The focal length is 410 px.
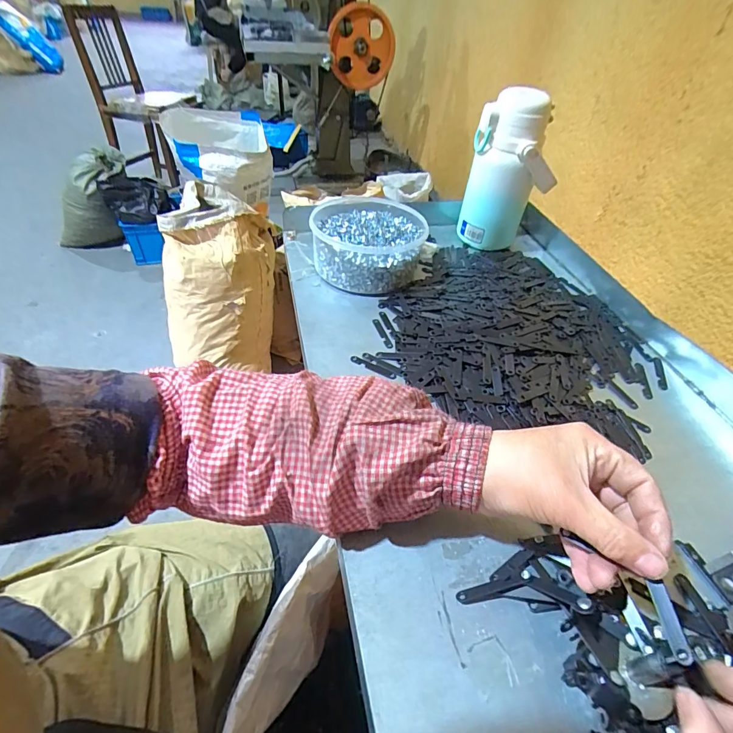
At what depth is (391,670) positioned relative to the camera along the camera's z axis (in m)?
0.243

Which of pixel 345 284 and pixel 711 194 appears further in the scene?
pixel 711 194

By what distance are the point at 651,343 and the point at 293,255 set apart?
18.64 inches

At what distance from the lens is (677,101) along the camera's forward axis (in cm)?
116.8

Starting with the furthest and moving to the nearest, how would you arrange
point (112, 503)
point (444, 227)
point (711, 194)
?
point (711, 194) > point (444, 227) > point (112, 503)

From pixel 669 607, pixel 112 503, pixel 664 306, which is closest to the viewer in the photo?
pixel 669 607

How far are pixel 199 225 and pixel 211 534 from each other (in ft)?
2.834

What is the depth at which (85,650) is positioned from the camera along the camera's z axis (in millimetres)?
360

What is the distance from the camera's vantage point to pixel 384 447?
10.06 inches

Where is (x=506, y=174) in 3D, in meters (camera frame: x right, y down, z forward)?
(0.190, -0.261, 0.554)

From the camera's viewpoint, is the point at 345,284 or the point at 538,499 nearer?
the point at 538,499

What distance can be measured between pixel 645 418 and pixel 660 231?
1.135 m

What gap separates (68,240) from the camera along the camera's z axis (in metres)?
2.012

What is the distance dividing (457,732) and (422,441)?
158 millimetres

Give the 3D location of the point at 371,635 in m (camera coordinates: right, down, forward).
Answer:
(0.003, 0.168, 0.255)

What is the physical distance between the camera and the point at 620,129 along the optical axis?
54.28 inches

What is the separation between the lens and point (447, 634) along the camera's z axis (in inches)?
10.17

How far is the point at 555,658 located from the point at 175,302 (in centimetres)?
120.9

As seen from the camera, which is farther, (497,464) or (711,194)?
(711,194)

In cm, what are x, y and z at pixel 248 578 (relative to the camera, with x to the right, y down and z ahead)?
(-14.4, 26.0, 50.0)

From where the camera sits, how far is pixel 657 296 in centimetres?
130.6

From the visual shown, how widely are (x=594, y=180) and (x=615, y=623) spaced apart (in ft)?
5.291

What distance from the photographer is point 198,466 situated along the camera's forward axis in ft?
0.888
